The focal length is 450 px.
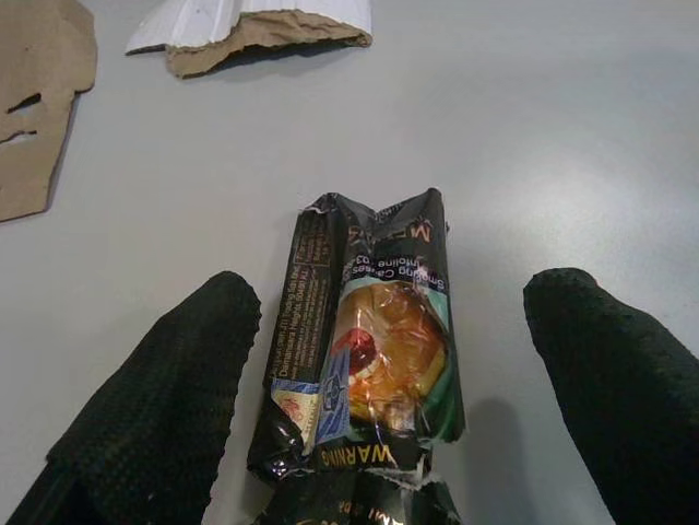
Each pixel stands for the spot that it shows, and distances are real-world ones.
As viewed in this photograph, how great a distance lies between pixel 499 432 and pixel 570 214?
7.0 centimetres

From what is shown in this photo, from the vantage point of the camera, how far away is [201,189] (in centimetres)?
16.2

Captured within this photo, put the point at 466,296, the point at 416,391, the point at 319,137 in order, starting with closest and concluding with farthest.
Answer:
the point at 416,391 → the point at 466,296 → the point at 319,137

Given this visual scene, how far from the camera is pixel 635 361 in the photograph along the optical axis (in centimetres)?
6.5

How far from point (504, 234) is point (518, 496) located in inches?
2.80

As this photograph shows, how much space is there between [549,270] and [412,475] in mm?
50

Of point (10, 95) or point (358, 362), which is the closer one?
point (358, 362)

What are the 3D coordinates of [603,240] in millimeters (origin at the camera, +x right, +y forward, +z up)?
(74, 128, 6)

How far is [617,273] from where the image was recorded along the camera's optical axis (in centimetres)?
12.2

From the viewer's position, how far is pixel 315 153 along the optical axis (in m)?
0.163

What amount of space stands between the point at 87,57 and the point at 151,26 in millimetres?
37

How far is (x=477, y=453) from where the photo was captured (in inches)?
4.04

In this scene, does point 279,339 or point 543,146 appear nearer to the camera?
point 279,339

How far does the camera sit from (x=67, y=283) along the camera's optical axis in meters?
0.148

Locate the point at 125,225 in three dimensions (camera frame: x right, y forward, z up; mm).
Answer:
(-82, 159, 12)

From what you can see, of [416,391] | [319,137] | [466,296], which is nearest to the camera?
[416,391]

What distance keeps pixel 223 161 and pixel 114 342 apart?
0.076 meters

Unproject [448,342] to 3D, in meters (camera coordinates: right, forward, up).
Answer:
(0.021, 0.097, -0.018)

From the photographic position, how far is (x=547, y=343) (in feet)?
0.290

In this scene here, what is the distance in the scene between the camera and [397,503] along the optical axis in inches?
2.88

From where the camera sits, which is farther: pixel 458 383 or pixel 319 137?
pixel 319 137

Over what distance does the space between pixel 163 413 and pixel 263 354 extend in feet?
0.215

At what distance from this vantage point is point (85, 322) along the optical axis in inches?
5.45
